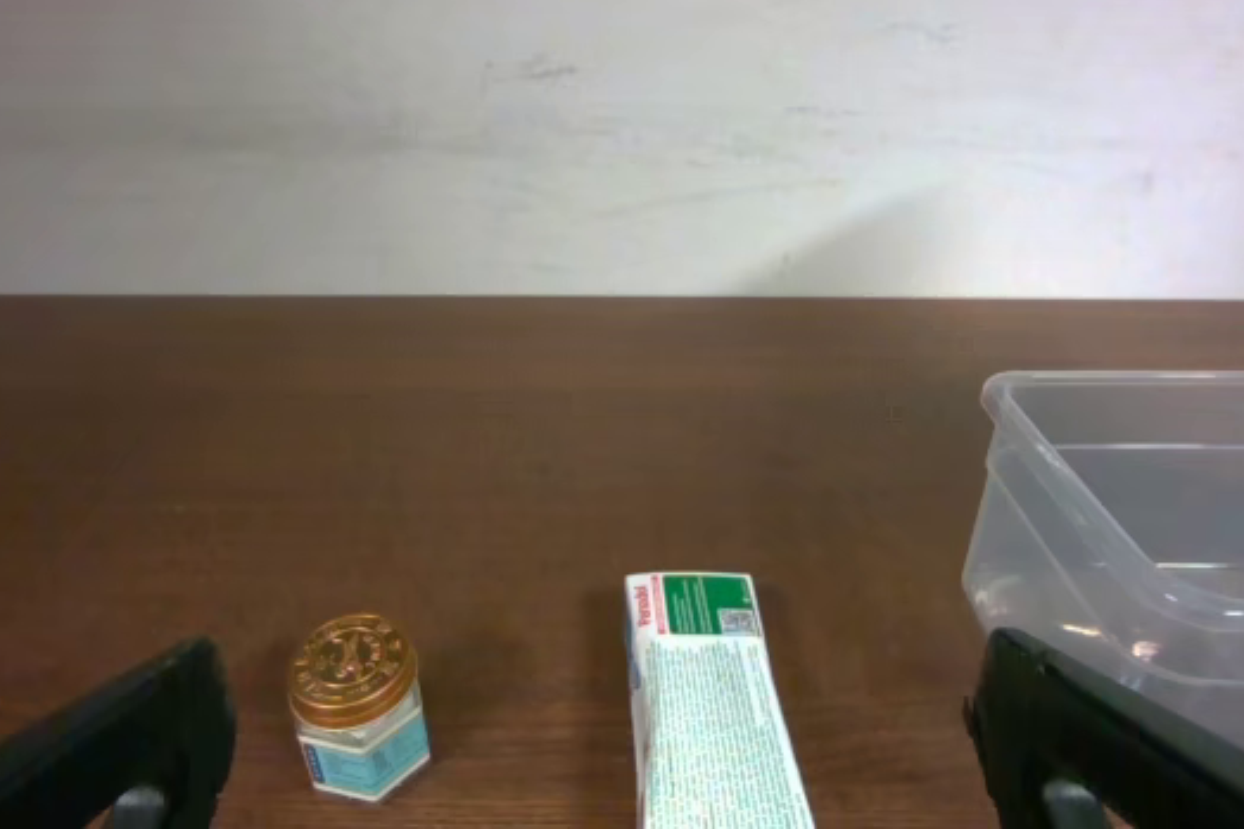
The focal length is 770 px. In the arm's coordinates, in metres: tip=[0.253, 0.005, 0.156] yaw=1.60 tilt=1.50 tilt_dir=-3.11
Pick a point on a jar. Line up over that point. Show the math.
Jar: pixel (357, 699)
Going straight down, the gripper lands: below the picture
Error right in the picture ≈ -0.076 m
Error up in the picture ≈ 0.093 m
Picture right, in the arm's axes = (cos(yaw), sin(yaw)) = (cos(1.60), sin(1.60)) = (-0.029, 1.000)
Picture up, in the arm's axes = (-sin(yaw), cos(yaw)) = (-1.000, -0.029)
Move = error right * picture right + error up * picture up = -0.076 * (-0.029, 1.000) + 0.093 * (-1.000, -0.029) = (-0.091, -0.079) m
Target = tip + move = (0.253, 0.005) + (-0.091, -0.079) = (0.162, -0.074) m
Distance to move = sqrt((-0.091)^2 + (-0.079)^2) = 0.121 m
Lined up already (within 0.02 m)? 0.121 >= 0.02, so no
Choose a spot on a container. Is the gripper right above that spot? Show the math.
Container: pixel (1133, 438)
Going straight down, the gripper lands: below the picture
Error right in the picture ≈ 0.219 m
Error up in the picture ≈ 0.204 m
Picture right, in the arm's axes = (cos(yaw), sin(yaw)) = (cos(1.60), sin(1.60)) = (-0.029, 1.000)
Picture up, in the arm's axes = (-sin(yaw), cos(yaw)) = (-1.000, -0.029)
Move = error right * picture right + error up * picture up = 0.219 * (-0.029, 1.000) + 0.204 * (-1.000, -0.029) = (-0.210, 0.213) m
Target = tip + move = (0.253, 0.005) + (-0.210, 0.213) = (0.043, 0.218) m
Distance to move = sqrt((-0.210)^2 + 0.213^2) = 0.299 m
Lined up (within 0.02 m)? 0.299 >= 0.02, so no
